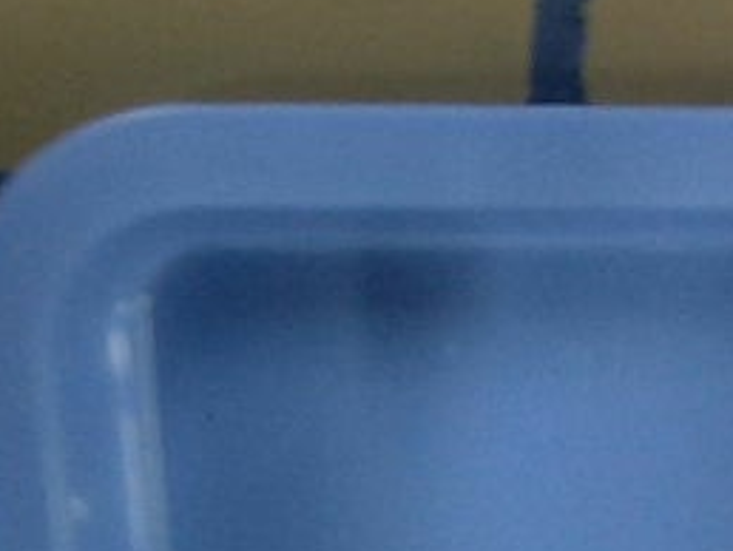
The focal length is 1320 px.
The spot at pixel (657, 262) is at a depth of 0.226m.
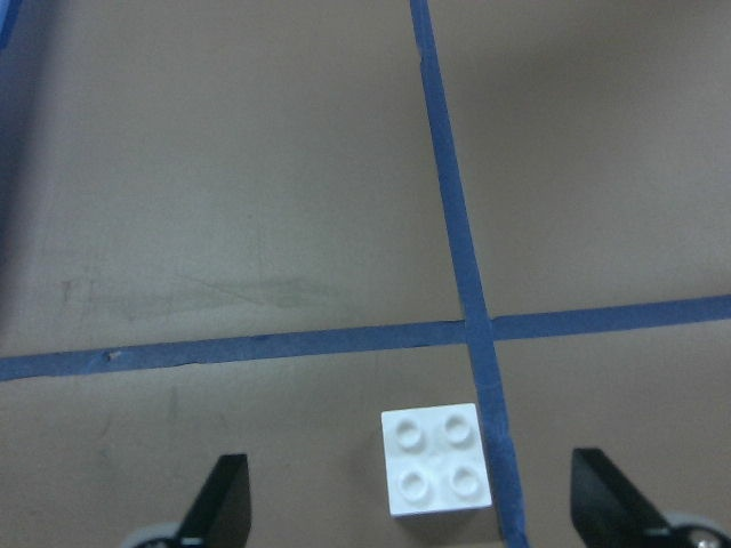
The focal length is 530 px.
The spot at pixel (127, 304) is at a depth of 0.223m.
